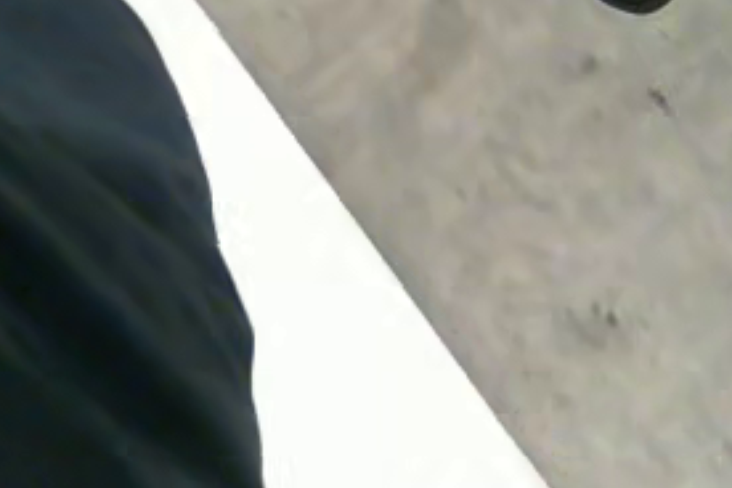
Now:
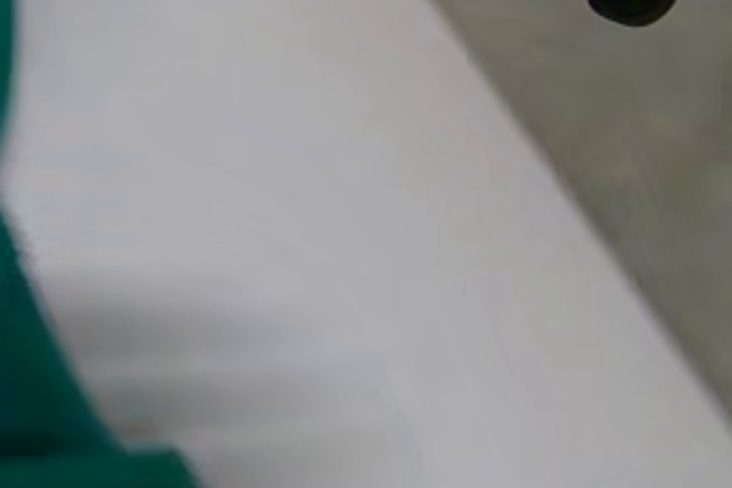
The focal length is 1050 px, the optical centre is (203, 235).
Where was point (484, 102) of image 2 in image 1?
[206, 34]
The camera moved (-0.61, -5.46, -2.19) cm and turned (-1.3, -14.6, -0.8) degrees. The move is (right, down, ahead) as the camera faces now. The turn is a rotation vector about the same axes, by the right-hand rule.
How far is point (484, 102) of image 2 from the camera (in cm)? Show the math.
Match in image 1: (206, 34)
Lens distortion: small
Without the rotation = (206, 34) rotated by (1.3, 14.6, 0.8) degrees = (484, 4)
Parallax in y = 4 − 102 = -98 px
Pixels from centre = 4 − 235 = -231 px
Depth = (focal length × move down − pixels from centre × move ahead) ÷ parallax = (1050 × (-5.46) − (-231) × (-2.19)) ÷ (-98) = (-5733 − 505.89) ÷ (-98) = -6238.89 ÷ (-98) = 63.7 cm
